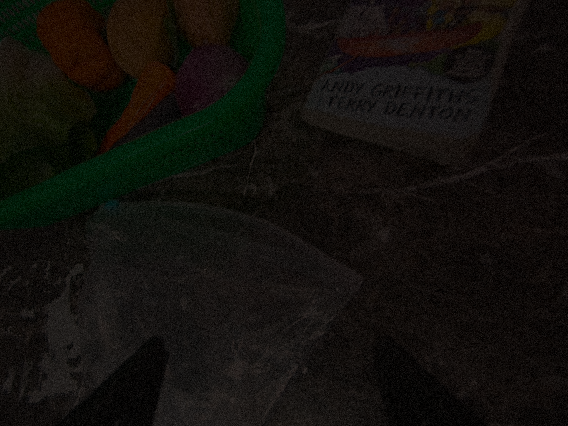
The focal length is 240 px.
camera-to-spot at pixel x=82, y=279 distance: 251 millimeters
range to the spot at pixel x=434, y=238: 191 millimeters
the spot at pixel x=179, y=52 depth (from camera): 241 millimeters
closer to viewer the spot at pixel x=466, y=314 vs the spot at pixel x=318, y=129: the spot at pixel x=466, y=314
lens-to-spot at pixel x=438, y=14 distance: 198 millimeters
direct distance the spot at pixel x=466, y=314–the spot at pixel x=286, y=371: 138 millimeters
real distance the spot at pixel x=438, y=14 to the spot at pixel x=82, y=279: 412 millimeters
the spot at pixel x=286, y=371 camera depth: 192 millimeters
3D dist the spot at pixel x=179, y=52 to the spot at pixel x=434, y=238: 287 millimeters
